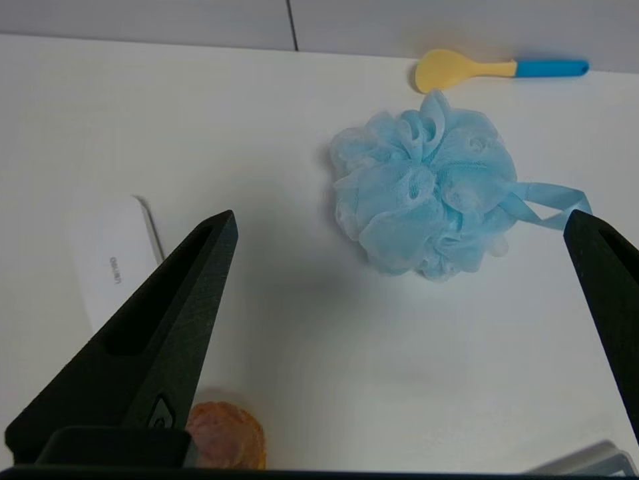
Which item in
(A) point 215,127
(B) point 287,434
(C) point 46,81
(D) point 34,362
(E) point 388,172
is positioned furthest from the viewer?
(C) point 46,81

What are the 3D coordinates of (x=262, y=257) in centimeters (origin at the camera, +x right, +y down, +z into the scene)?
(-4.9, 1.6, 38.6)

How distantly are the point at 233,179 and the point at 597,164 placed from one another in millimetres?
349

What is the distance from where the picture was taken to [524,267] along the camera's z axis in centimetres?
36.1

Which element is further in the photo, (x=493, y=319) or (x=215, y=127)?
(x=215, y=127)

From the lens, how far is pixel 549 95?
421mm

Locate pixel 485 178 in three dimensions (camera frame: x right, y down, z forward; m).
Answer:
(0.110, -0.041, 0.276)

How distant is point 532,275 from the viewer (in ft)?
1.176

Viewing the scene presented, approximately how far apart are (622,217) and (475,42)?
0.720 feet

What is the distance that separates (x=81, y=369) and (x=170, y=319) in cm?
1.6

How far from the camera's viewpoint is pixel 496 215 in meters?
0.293

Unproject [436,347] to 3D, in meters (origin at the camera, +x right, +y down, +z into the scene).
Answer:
(0.096, 0.088, 0.345)

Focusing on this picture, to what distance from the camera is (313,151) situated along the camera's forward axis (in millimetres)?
420

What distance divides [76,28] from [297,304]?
0.384 meters

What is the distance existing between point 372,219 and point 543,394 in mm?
200

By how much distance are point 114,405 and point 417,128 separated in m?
0.252

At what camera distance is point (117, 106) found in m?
0.457

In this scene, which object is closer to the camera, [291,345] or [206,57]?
[291,345]

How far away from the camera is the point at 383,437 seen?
1.068 ft

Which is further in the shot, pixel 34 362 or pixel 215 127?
pixel 215 127

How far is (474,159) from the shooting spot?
0.905 feet

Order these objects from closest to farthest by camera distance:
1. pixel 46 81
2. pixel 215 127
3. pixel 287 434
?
pixel 287 434
pixel 215 127
pixel 46 81

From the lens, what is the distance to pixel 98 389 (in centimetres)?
6.9
